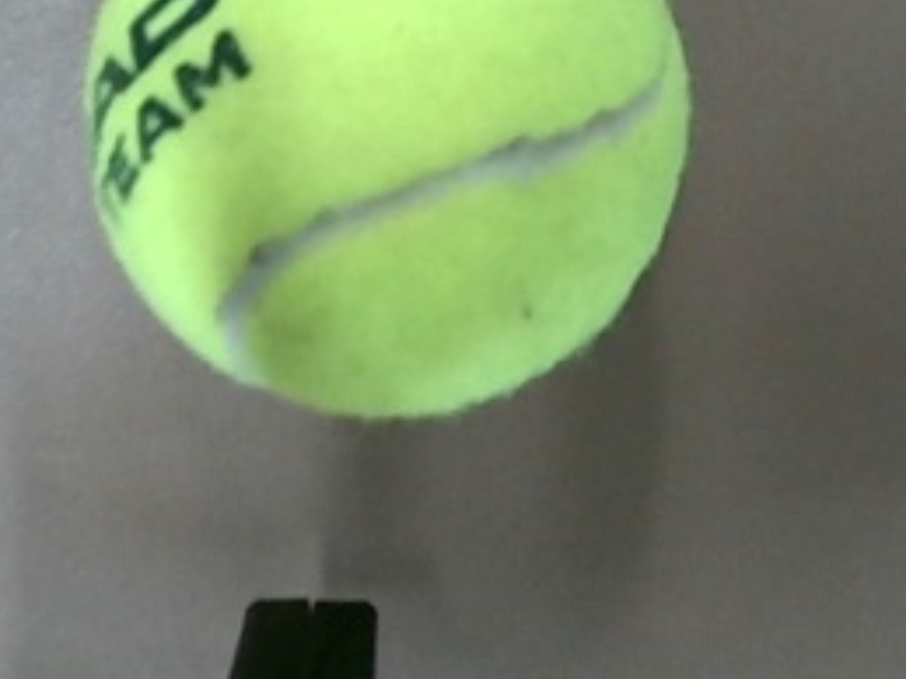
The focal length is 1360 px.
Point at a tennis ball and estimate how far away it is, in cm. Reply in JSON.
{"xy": [393, 96], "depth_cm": 12.5}
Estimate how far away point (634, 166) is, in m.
0.136
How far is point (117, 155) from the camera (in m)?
0.136
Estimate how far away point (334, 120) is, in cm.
12.5
